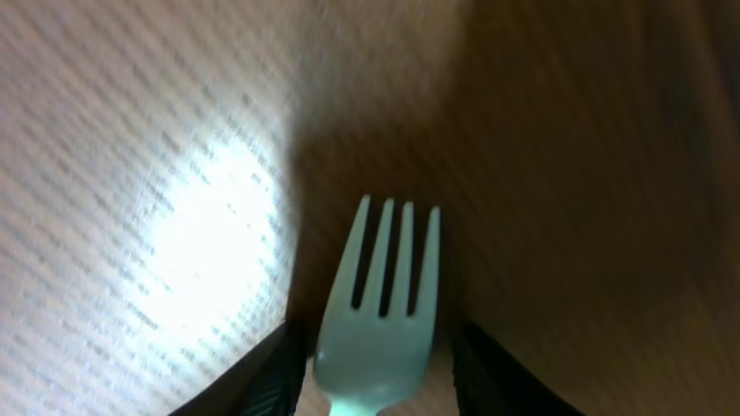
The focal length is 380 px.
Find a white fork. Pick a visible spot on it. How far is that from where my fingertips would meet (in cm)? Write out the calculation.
Where the fingertips would meet: pixel (369, 341), depth: about 9.5 cm
White fork: pixel (374, 348), depth: about 8.4 cm
Ahead = object depth - fingertip depth = 8.4 - 9.5 = -1.1 cm
Right of the fingertips: about 0.1 cm
Down from the fingertips: about -0.2 cm
Total distance = sqrt(ahead^2 + right^2 + down^2) = sqrt((-1.1)^2 + 0.1^2 + (-0.2)^2) = 1.1 cm
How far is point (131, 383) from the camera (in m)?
0.100
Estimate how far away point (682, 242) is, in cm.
8.9
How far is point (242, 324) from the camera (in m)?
0.093
